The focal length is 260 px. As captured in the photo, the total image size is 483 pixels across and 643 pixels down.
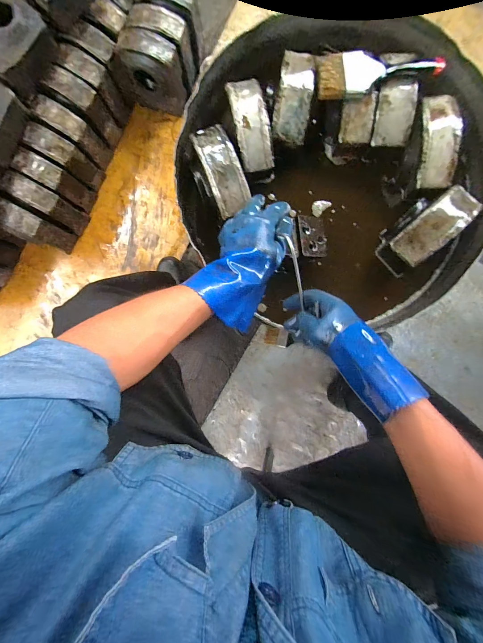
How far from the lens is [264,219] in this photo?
38.9 cm

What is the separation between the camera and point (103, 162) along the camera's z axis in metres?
0.873

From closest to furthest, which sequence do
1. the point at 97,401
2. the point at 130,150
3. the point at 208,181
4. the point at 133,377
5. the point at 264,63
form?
the point at 97,401 < the point at 133,377 < the point at 208,181 < the point at 264,63 < the point at 130,150

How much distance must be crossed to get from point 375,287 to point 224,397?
558mm

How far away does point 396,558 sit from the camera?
33.0 cm

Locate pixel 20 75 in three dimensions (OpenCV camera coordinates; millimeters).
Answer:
(-574, -641, 674)

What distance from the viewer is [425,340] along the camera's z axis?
86.9 cm

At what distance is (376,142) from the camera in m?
0.475

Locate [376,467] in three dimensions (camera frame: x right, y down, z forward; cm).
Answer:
(20.4, 22.0, 39.0)

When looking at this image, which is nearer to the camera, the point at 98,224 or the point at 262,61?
the point at 262,61

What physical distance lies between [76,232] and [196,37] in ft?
2.308

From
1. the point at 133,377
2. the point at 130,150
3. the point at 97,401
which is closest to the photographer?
the point at 97,401

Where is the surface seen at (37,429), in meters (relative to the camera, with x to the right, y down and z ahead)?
(-0.152, 0.081, 0.193)

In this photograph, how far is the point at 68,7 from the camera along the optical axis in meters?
0.657

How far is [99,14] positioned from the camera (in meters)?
0.700

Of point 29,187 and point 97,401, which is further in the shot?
point 29,187

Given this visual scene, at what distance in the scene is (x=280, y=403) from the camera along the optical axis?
0.860 metres

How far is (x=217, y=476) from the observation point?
273 millimetres

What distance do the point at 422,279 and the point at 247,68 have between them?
540 millimetres

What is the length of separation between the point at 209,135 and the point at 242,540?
0.577 m

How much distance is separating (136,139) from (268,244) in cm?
83.3

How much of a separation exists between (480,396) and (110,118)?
1.561 m

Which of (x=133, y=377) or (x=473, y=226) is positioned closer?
(x=133, y=377)
